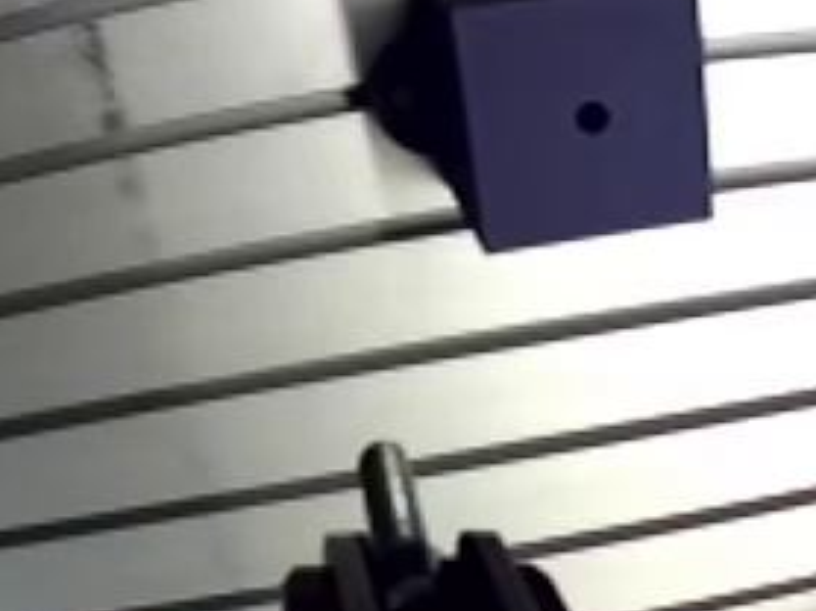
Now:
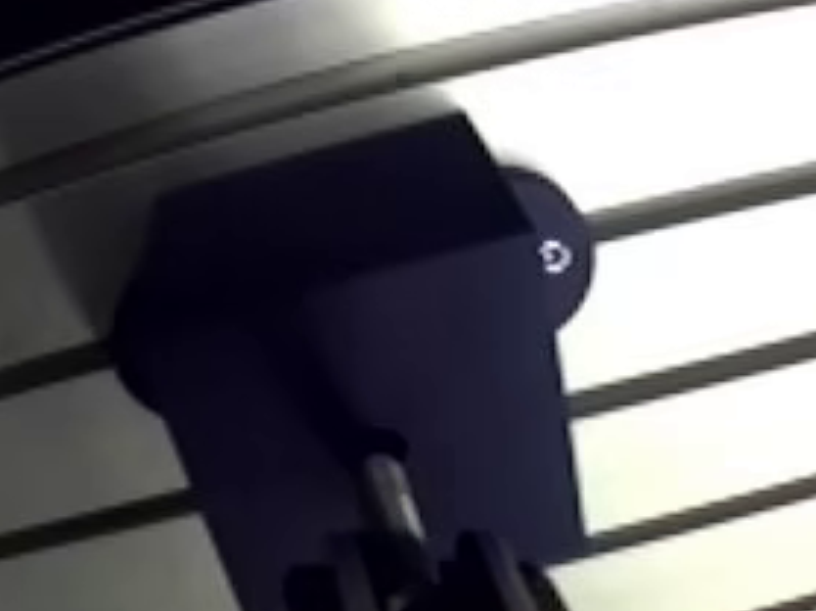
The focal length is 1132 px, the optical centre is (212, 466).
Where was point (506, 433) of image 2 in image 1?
[672, 116]
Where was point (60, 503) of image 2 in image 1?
[299, 221]
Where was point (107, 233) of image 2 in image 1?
[377, 5]
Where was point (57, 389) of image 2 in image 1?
[320, 123]
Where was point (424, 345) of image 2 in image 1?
[628, 45]
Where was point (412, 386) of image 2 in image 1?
[619, 73]
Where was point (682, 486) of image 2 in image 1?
[751, 266]
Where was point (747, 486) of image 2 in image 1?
[797, 275]
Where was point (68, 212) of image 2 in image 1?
out of view
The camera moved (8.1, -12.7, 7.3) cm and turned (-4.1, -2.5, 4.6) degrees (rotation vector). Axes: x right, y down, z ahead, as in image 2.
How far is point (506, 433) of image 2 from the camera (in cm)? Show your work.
Match in image 1: (672, 116)
Lens distortion: too large to triangulate
Estimated depth ≈ 21.0 cm
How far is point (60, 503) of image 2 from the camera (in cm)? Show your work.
Match in image 1: (299, 221)
Lens distortion: small
With the camera's turn undone = (299, 221) rotated by (4.1, 2.5, -4.6) degrees = (327, 125)
Disparity in y = 125 − 503 = -378 px
Pixels from centre = 125 − 466 = -341 px
Depth = (focal length × move down − pixels from centre × move ahead) / disparity = (1132 × (-12.7) − (-341) × 7.3) / (-378) = (-14376.4 − (-2489.3)) / (-378) = -11887.1 / (-378) = 31.4 cm
